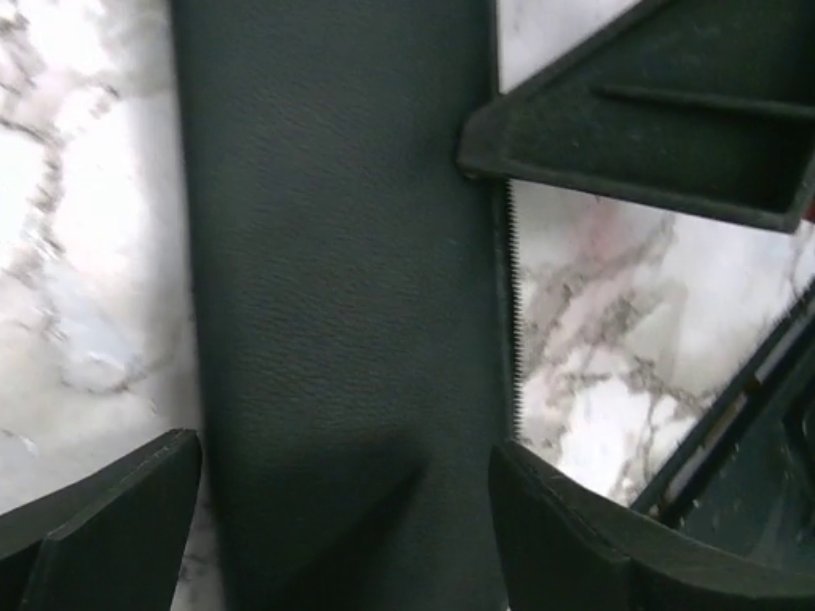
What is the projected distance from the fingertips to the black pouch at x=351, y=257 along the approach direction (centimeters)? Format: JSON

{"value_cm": 4.6}

